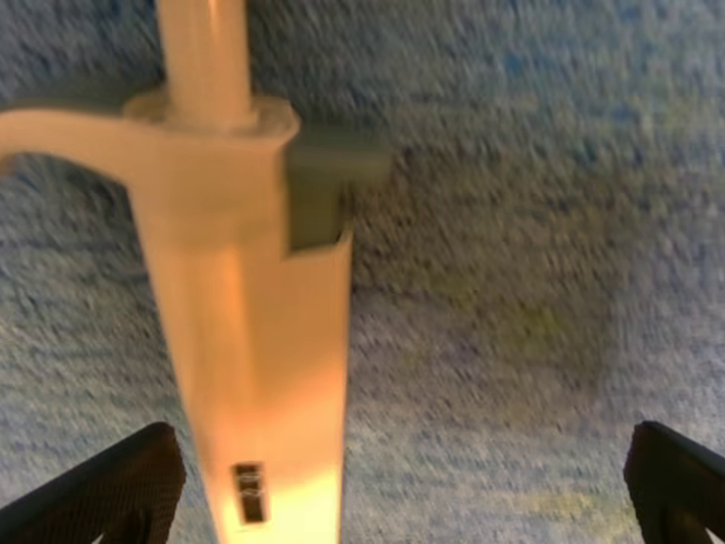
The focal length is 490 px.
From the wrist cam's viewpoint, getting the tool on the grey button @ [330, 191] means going up.
